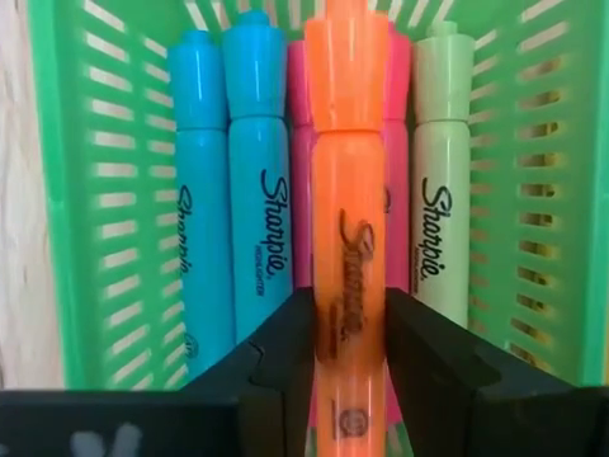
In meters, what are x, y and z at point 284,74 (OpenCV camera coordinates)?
(-0.005, -0.042, 0.112)

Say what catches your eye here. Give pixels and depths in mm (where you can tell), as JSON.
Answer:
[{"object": "green mesh basket", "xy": [93, 191]}, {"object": "orange marker", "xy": [348, 152], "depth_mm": 83}]

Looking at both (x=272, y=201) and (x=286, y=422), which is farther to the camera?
(x=272, y=201)

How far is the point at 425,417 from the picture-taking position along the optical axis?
0.249 feet

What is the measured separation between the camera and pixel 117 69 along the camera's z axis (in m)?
0.10

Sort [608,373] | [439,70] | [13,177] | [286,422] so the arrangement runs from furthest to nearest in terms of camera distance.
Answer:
[13,177]
[439,70]
[608,373]
[286,422]

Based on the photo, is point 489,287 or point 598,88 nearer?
point 598,88

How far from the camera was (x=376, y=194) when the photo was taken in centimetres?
8.5

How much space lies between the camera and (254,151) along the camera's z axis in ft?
0.36

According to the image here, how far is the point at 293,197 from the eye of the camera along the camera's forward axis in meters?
0.12

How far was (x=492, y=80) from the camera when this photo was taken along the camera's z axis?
4.30 inches

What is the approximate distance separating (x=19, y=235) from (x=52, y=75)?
8.1 cm

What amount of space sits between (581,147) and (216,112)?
90 mm

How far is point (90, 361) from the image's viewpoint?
91 mm

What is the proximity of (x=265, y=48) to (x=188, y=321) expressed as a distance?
0.08m

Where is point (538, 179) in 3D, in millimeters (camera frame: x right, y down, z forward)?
(55, -11, 95)

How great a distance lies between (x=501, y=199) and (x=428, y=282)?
3.0 cm

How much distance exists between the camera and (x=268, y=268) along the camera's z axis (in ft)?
0.38
